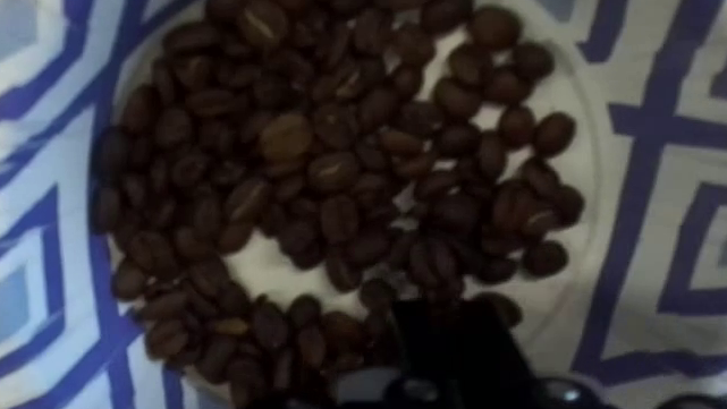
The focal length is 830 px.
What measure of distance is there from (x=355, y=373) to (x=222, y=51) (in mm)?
71

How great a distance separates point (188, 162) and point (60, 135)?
2.7 cm

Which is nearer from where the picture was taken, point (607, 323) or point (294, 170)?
point (294, 170)

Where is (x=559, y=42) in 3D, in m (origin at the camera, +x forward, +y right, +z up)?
(0.168, 0.037, 0.031)

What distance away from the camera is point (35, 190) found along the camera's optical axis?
0.14 m

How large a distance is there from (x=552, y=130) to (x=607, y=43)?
0.83 inches

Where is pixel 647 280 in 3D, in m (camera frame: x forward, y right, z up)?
(0.176, 0.058, -0.016)

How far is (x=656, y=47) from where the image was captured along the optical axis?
153mm

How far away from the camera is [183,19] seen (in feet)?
0.49

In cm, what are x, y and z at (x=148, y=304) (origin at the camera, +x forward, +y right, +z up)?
(16.5, -4.4, -2.0)

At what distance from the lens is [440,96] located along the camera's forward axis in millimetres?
167

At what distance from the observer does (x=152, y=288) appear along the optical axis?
0.17m

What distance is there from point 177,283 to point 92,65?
52 millimetres

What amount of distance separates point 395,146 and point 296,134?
20mm

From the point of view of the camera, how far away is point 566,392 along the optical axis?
12.9 cm

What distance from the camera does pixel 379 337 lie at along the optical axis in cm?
17.9

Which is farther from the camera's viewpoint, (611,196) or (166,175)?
(611,196)

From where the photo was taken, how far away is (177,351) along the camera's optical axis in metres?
0.17

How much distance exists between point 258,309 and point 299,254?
16mm

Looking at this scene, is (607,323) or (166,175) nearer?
(166,175)

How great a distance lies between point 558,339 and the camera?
0.19 m
